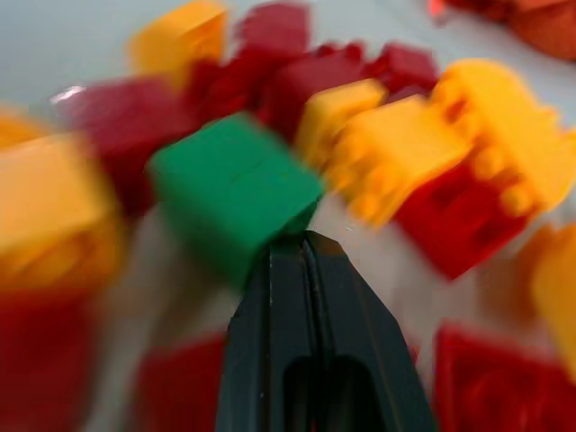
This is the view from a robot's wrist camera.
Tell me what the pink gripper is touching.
The gripper is black, not pink.
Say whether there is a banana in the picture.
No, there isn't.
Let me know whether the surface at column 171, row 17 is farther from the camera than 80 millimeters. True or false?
True
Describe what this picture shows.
A close-up view of a dark gripper among scattered toy building blocks on a pale surface.
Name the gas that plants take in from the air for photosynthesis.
Carbon dioxide.
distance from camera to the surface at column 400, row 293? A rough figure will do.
The depth is 120 millimeters.
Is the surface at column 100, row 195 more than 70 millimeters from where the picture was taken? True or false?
True
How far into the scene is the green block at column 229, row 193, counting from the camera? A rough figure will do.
About 91 millimeters from the camera.
